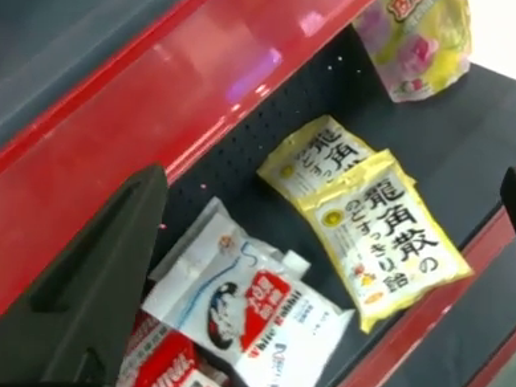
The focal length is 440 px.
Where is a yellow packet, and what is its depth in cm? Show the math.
Location: (394, 256)
Edges: (333, 264), (427, 211)
Span in the image = √((427 − 333)² + (264 − 211)²) = 108 px
Real span ≈ 12.6 cm
Distance from the camera = focal length × real span ÷ span in the image = 440 × 12.6 ÷ 108 = 51.3 cm
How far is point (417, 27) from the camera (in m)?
0.55
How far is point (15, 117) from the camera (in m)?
0.13
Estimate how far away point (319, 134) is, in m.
0.62
